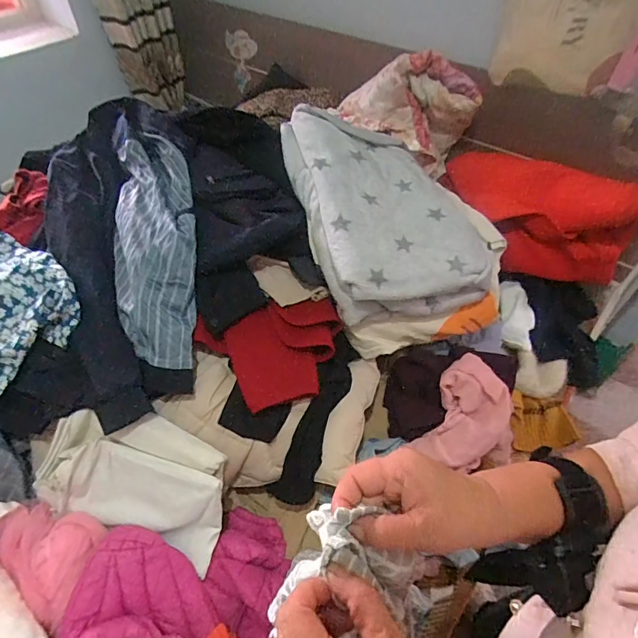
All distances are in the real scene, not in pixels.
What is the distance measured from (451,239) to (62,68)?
63.01 inches

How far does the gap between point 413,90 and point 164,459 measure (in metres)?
0.99

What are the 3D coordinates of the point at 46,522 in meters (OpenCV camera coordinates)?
(-0.436, 0.326, 0.676)

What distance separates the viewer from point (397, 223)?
2.623 feet

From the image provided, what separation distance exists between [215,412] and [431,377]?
443 mm

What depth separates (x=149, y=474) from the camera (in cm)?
70.6

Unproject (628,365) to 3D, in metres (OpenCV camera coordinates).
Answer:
(1.110, 0.167, 1.515)

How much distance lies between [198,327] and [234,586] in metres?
0.44

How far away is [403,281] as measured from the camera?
74.3cm

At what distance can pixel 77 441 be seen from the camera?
2.283 ft

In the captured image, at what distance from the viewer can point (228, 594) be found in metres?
0.70

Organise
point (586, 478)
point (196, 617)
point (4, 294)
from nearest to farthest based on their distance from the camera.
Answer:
point (586, 478), point (196, 617), point (4, 294)

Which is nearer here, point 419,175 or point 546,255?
point 419,175

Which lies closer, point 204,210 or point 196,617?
point 196,617

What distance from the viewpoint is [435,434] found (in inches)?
29.85

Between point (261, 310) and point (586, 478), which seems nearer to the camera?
point (586, 478)

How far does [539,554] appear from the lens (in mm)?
306

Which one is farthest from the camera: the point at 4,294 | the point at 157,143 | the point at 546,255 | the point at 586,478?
the point at 546,255

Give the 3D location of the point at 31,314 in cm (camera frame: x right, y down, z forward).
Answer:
(-49.2, -0.8, 72.5)

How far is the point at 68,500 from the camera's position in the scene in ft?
2.31

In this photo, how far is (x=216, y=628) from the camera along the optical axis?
0.64 m

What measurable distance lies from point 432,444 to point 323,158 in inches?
22.81

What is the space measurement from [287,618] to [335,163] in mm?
774
